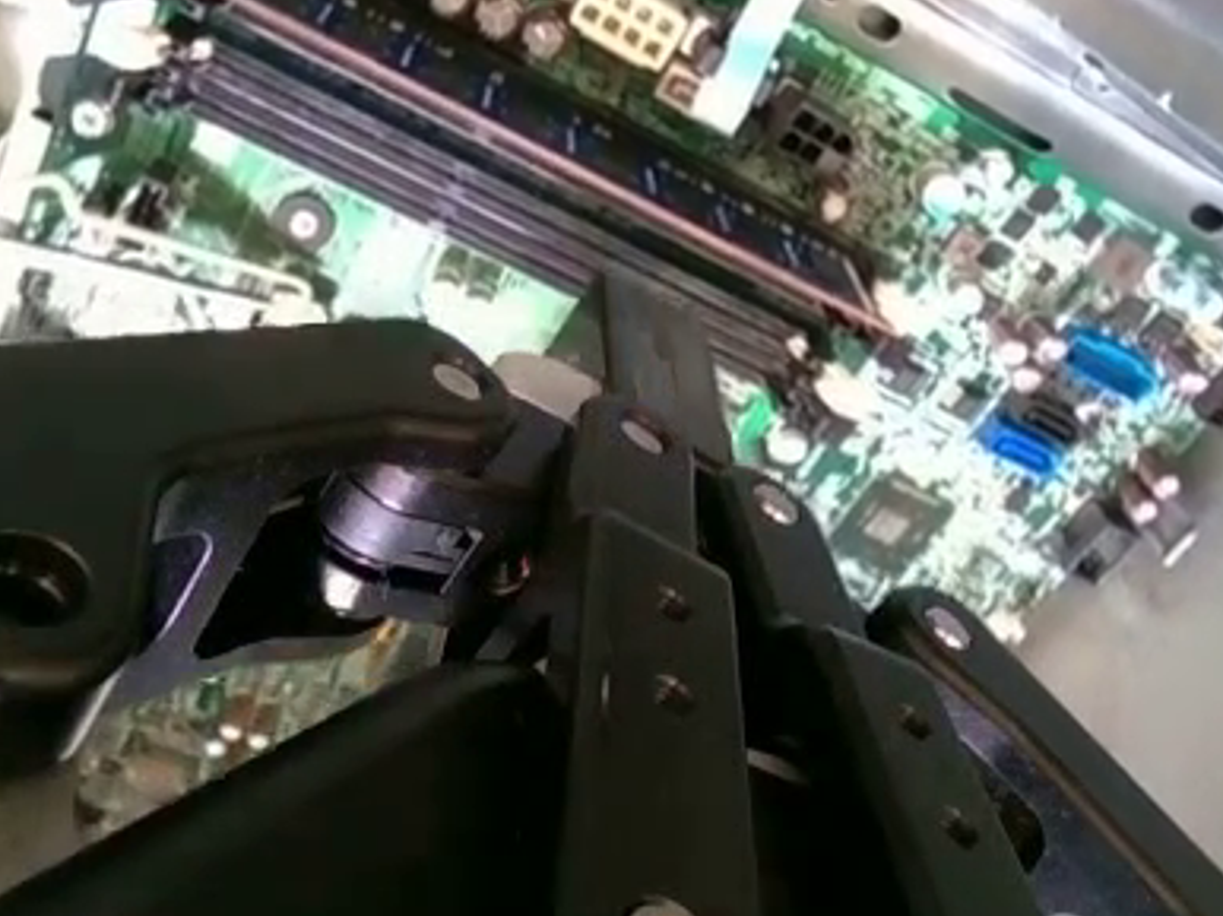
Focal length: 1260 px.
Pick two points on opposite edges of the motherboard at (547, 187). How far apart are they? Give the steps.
True size ≈ 23.2 cm
Opposite edges: (151, 28), (1189, 446)
Size in the image = √((1189 − 151)² + (446 − 28)²) = 1119 px
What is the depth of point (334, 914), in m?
0.064
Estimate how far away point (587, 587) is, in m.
0.090
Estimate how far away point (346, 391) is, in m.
0.103
